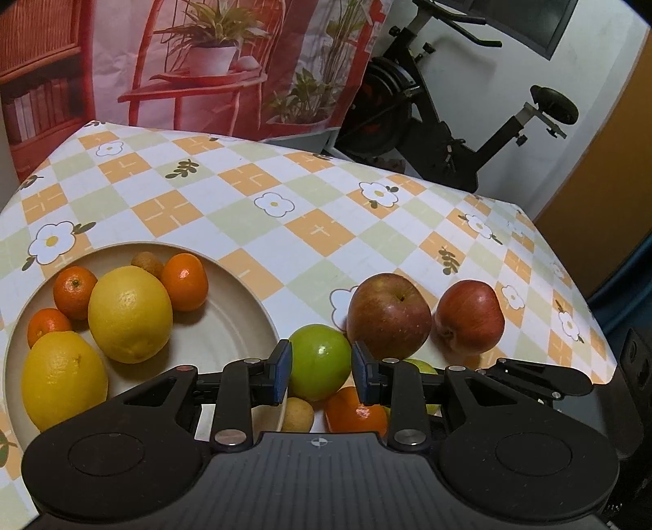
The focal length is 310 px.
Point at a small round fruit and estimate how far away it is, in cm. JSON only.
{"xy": [184, 278], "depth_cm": 18.7}
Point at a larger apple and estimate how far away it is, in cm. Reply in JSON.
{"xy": [388, 315], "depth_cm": 19.8}
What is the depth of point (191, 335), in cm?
19.6
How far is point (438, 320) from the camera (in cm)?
25.3
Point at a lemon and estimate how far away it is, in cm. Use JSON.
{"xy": [130, 308], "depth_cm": 14.2}
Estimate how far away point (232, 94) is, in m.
0.74
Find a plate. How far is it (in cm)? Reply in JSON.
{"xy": [232, 326], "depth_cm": 20.9}
